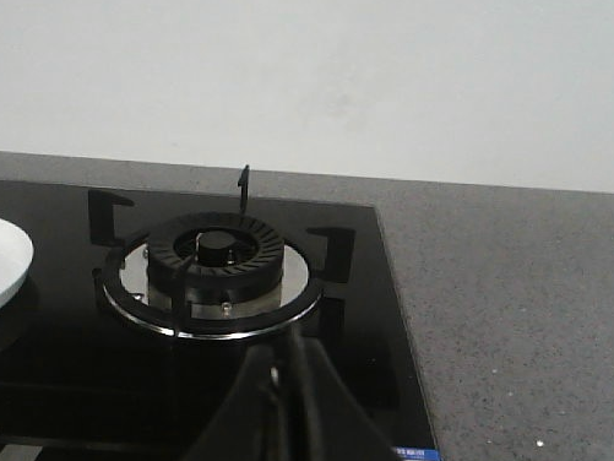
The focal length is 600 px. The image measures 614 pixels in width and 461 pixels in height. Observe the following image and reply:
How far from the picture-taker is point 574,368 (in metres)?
0.444

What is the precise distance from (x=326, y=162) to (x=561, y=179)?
11.36 inches

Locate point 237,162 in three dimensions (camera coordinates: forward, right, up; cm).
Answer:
(74.4, -8.7, 8.5)

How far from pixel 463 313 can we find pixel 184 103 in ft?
1.335

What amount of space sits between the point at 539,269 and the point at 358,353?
0.789 feet

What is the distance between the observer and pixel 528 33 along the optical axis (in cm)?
67.7

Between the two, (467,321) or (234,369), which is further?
(467,321)

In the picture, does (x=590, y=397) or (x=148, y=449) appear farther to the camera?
(x=590, y=397)

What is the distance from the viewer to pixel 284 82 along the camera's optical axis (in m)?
0.698

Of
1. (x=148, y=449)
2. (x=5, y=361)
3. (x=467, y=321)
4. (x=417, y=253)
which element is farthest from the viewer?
(x=417, y=253)

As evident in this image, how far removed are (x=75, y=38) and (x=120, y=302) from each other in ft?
1.243

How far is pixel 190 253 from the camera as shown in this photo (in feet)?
1.584

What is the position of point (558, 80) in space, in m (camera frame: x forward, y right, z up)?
(0.702, 0.283, 0.170)

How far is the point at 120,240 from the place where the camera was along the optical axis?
1.636 feet

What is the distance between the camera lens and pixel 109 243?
19.53 inches

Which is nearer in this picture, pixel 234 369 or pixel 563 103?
pixel 234 369

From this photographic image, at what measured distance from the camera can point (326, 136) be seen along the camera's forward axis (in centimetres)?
73.1

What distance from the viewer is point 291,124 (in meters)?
0.722

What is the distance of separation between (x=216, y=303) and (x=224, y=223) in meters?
0.093

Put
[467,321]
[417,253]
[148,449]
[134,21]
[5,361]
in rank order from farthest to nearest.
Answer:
[134,21] > [417,253] > [467,321] > [5,361] > [148,449]

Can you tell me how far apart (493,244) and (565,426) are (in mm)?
247

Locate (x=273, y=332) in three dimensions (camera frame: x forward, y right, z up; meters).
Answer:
(0.431, -0.024, -0.073)

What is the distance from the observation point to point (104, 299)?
451 millimetres
